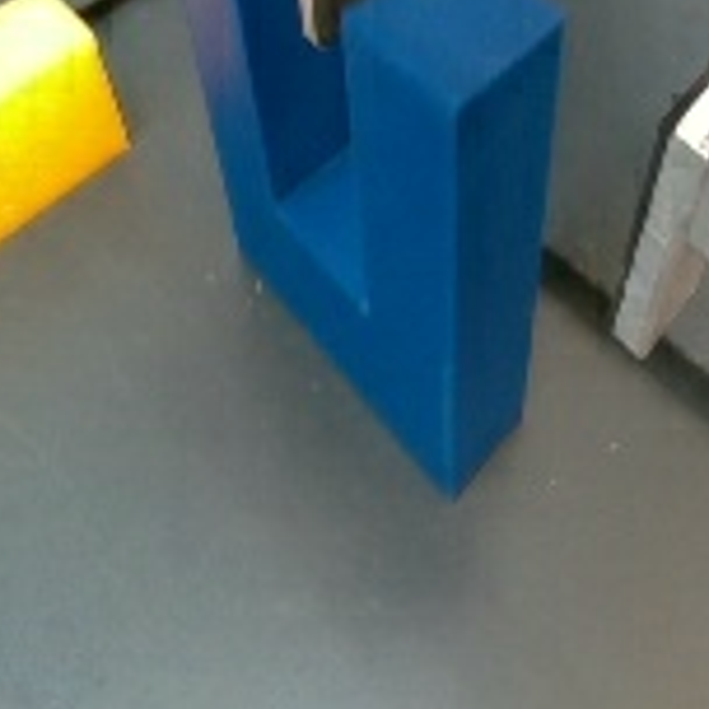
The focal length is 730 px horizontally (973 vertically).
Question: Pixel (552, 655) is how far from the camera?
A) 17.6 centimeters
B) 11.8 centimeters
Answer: A) 17.6 centimeters

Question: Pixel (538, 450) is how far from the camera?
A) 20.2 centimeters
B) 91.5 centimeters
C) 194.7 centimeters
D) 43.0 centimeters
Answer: A) 20.2 centimeters

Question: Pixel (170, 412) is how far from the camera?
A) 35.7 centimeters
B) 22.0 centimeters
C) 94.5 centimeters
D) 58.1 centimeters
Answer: B) 22.0 centimeters

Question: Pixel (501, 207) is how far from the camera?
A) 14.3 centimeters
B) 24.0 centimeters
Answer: A) 14.3 centimeters

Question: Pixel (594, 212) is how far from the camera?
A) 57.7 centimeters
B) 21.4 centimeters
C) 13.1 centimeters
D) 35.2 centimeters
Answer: B) 21.4 centimeters

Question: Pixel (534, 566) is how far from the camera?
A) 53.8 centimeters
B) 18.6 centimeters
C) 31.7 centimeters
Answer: B) 18.6 centimeters

